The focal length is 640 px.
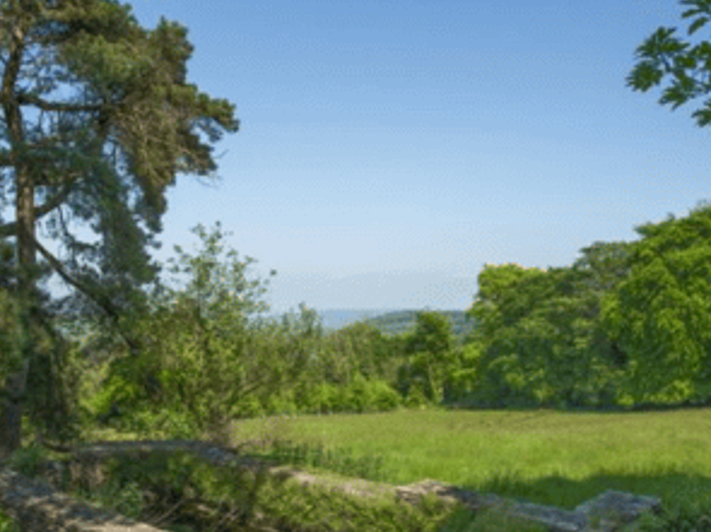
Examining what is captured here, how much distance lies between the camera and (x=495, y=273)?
146 feet

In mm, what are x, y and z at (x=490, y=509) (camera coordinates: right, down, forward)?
(2037, 3831, 9811)

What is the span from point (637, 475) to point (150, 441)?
11.2 m

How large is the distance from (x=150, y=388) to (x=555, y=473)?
10008 mm

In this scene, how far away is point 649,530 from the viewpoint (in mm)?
9340

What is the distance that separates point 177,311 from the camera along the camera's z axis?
15.5 metres

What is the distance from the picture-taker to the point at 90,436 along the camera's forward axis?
17430 mm

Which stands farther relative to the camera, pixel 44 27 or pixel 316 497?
pixel 44 27

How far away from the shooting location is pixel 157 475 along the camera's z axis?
45.0 feet

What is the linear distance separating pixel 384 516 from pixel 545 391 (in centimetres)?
2772

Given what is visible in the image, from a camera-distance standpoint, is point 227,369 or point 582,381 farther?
point 582,381

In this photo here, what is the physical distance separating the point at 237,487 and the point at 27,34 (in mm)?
11100

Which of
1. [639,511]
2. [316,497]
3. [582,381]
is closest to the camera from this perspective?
[639,511]

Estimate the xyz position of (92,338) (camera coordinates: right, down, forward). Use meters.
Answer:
(-6.71, 1.86, 15.29)

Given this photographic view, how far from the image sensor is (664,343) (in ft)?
100

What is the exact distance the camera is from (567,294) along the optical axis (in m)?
38.9

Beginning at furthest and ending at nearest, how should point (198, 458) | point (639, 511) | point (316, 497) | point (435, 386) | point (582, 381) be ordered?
point (435, 386) → point (582, 381) → point (198, 458) → point (316, 497) → point (639, 511)

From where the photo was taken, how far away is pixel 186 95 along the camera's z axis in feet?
49.6

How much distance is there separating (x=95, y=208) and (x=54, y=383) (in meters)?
4.30

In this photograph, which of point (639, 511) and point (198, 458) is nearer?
point (639, 511)

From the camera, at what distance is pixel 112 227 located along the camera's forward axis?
14654 millimetres

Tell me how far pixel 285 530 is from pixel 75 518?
5274 millimetres

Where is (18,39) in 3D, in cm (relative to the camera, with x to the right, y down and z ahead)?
(-756, -494, 1404)
